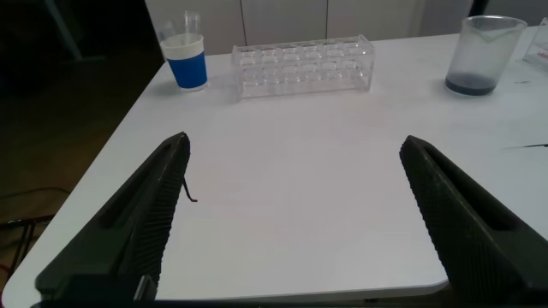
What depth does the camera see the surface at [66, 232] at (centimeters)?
Approximately 30.7 centimeters
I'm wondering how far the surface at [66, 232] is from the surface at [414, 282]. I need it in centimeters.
Approximately 36.0 centimeters
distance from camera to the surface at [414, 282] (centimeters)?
Approximately 23.5 centimeters
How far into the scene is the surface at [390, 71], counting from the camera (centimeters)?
Approximately 53.8 centimeters
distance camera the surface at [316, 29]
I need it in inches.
Approximately 52.9 inches
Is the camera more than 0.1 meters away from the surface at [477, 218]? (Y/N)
N
